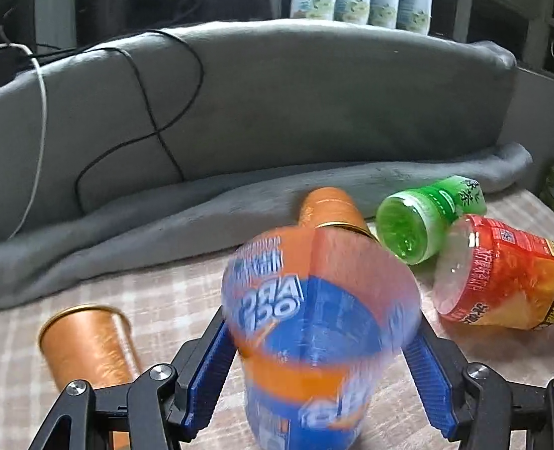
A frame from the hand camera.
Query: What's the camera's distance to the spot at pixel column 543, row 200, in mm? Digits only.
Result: 550
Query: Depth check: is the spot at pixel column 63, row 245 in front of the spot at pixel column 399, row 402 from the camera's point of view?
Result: no
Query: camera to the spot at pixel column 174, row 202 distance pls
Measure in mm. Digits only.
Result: 282
